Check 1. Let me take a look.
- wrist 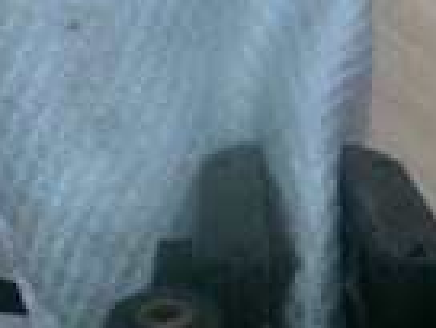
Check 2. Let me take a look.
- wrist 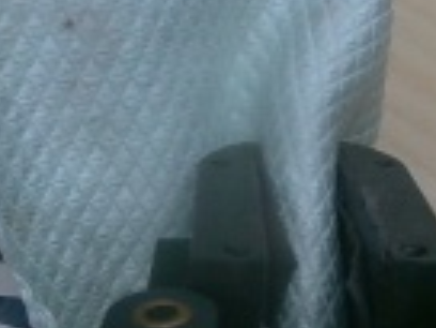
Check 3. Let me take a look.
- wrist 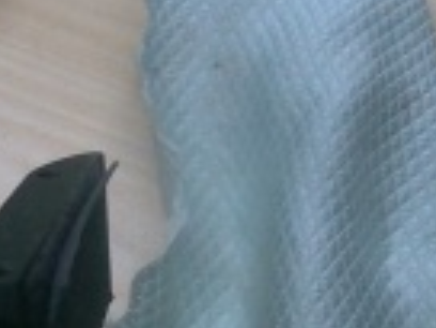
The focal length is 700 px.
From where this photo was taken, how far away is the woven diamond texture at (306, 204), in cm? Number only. 13.7
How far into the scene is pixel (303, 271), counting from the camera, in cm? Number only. 13.2
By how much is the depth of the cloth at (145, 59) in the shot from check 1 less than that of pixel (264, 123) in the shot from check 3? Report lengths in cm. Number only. 5.7
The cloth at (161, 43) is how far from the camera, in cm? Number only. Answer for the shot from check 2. 9.6
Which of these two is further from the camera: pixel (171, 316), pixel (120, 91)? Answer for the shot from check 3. pixel (120, 91)
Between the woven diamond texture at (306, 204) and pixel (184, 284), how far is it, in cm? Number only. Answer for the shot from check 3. 2.9
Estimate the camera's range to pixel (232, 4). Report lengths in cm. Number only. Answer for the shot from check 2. 10.2
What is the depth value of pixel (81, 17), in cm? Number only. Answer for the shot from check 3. 17.8
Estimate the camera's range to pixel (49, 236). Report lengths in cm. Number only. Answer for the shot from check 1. 8.7
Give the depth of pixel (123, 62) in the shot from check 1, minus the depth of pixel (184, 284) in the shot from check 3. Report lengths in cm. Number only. -5.0
